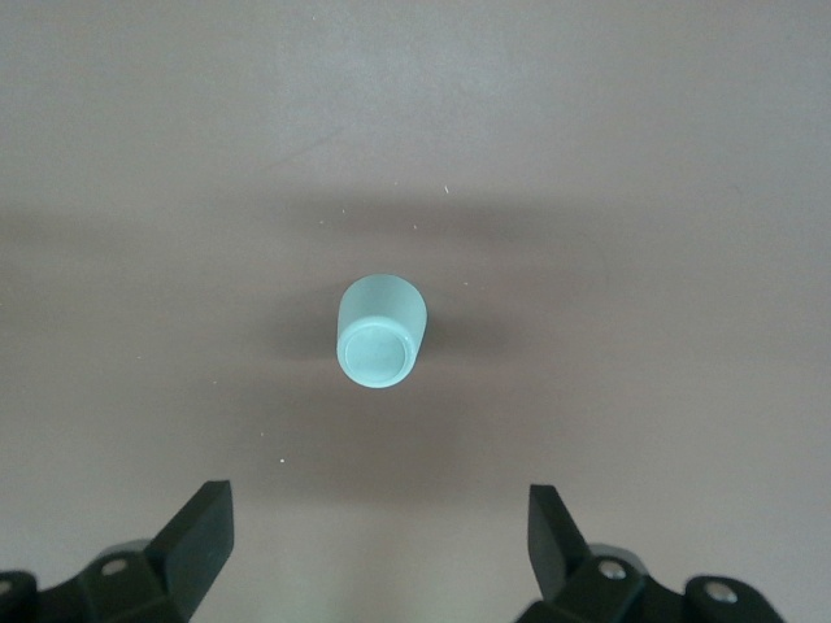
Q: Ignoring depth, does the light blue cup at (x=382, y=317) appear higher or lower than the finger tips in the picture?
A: Higher.
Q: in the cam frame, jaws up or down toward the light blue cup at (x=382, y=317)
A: Up.
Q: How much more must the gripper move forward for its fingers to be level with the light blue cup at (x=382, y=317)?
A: 19.6 centimetres.
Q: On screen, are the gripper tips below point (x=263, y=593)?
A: No.
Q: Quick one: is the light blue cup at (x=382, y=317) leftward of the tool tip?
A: Yes.
